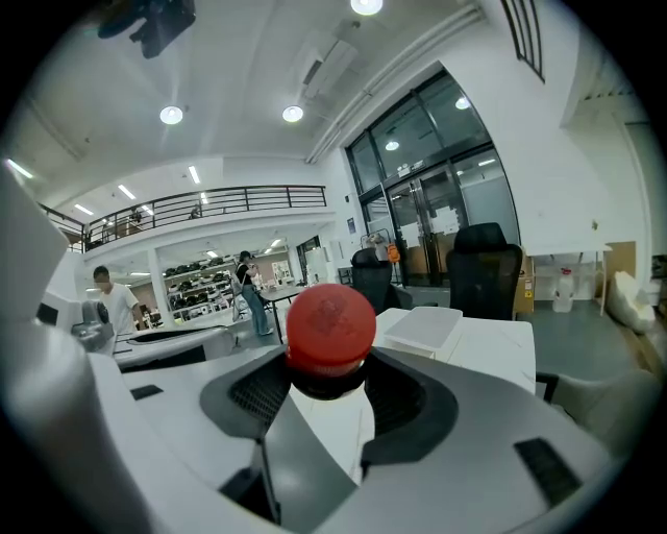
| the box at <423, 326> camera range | 0.46m |
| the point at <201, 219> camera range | 2.91m |
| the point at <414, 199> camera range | 3.12m |
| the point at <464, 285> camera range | 0.87m |
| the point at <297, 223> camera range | 4.33m |
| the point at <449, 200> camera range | 2.52m |
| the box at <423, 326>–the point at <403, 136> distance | 4.30m |
